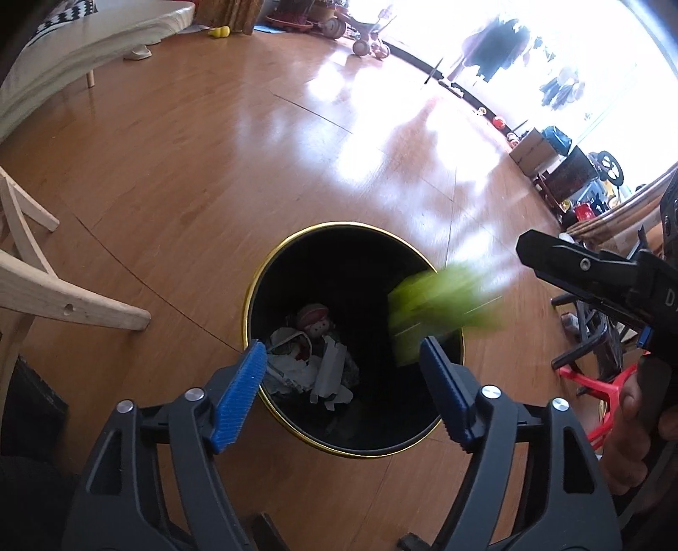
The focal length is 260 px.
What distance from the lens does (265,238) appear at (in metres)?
0.531

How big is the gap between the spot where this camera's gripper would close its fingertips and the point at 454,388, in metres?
0.064

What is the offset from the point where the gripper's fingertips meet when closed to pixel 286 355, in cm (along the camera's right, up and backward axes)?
(-8.1, -8.8, -24.6)

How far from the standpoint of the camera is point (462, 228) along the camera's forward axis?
84.8 centimetres

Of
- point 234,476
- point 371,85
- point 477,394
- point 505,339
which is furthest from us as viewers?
point 371,85

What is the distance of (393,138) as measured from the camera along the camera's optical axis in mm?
952

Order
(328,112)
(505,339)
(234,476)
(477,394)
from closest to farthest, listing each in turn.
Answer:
(477,394) → (234,476) → (505,339) → (328,112)

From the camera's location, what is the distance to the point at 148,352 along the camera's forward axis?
1.132 feet

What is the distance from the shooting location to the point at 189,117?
600 mm

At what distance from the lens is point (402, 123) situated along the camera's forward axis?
1076mm

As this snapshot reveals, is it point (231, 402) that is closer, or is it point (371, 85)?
point (231, 402)

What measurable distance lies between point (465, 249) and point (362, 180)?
41.2cm

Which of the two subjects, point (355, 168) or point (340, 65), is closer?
point (355, 168)

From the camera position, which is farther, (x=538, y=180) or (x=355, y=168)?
(x=538, y=180)

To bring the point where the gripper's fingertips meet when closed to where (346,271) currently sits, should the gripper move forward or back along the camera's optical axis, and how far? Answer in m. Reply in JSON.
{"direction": "forward", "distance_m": 0.240}

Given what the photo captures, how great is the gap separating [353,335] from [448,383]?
376 millimetres

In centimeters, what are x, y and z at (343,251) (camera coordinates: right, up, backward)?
(0.5, 3.0, -32.7)

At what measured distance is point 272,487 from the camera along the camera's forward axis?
1.067 feet

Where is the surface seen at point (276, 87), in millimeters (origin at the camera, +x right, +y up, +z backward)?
(-259, 760, -835)

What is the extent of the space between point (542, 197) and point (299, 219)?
2257mm

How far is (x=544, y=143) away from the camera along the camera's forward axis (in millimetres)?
1403

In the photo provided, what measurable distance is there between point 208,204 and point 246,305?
41.4 centimetres

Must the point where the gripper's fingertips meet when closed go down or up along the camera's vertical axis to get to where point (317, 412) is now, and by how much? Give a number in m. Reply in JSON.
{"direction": "down", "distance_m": 0.184}

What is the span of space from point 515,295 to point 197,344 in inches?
40.17

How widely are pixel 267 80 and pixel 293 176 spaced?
634 mm

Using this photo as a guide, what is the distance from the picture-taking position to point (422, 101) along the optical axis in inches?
55.57

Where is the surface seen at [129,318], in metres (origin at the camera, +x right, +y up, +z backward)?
(-0.323, -0.067, -0.298)
